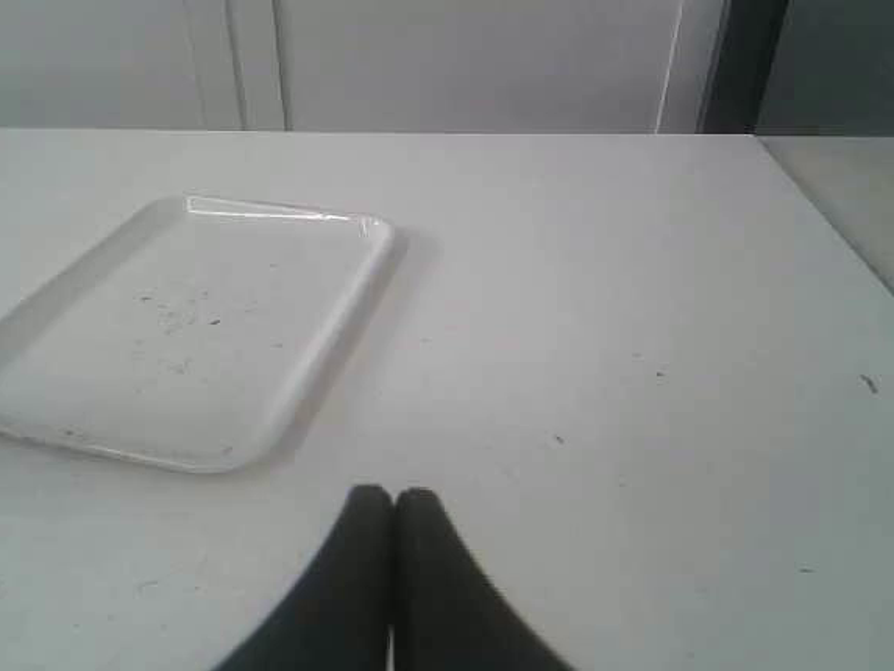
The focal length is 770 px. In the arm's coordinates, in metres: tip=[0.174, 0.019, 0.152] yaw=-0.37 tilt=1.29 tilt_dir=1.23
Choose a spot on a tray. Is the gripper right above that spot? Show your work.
Tray: pixel (305, 373)
Spot straight below the gripper: below the picture
Offset right in the picture ≈ -0.055 m
Offset up in the picture ≈ 0.244 m
Picture right, in the arm's axes = (cos(yaw), sin(yaw)) = (cos(-0.37), sin(-0.37)) = (0.932, -0.362)
Picture up, in the arm's axes = (-sin(yaw), cos(yaw)) = (0.362, 0.932)
Move = offset right × picture right + offset up × picture up = -0.055 × (0.932, -0.362) + 0.244 × (0.362, 0.932) = (0.037, 0.247) m
New position = tip + move = (0.174, 0.019) + (0.037, 0.247) = (0.211, 0.266) m
Length of the move = √(0.037² + 0.247²) = 0.250 m
Lined up (within 0.02 m)? 0.250 ≥ 0.02, so no
